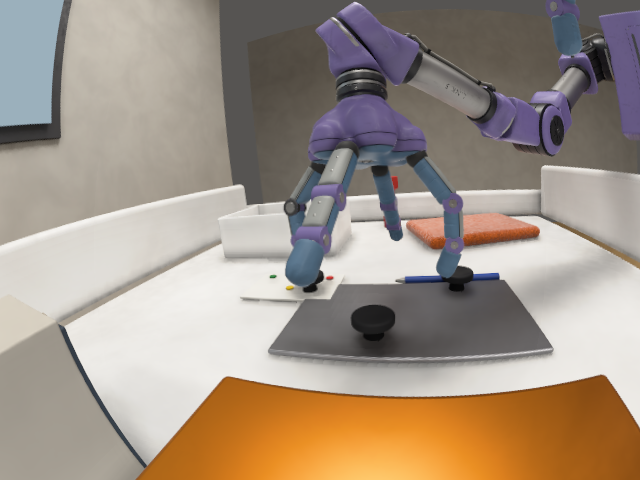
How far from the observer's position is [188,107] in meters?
2.24

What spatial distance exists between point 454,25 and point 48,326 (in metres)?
6.41

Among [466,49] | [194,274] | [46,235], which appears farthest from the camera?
[466,49]

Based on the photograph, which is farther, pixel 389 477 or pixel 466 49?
pixel 466 49

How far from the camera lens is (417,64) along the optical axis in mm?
296

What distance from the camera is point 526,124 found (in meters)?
0.36

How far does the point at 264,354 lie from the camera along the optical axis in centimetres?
34.8

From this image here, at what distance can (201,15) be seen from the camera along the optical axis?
2.20 meters

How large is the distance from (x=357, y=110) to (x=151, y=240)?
0.70 metres

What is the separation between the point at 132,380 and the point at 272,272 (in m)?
0.41

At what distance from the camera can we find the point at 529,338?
0.901 feet

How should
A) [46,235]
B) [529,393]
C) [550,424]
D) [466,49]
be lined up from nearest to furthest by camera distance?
[550,424] → [529,393] → [46,235] → [466,49]

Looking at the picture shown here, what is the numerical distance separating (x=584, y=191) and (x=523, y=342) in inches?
26.76

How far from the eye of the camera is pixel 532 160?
437.0 centimetres

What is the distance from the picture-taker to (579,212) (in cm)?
62.9

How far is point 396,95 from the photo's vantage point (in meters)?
4.82

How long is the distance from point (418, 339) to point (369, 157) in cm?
22.4

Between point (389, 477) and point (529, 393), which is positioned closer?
point (389, 477)

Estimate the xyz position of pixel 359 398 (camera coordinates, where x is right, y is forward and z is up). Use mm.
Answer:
(21, 134, -83)

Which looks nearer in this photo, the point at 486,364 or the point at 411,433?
the point at 411,433

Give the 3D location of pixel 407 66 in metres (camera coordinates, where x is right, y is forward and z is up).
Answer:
(0.106, 0.295, 0.210)

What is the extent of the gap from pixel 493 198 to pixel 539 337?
85.7 centimetres

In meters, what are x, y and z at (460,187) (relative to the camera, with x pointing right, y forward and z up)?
(2.654, 4.943, 0.992)
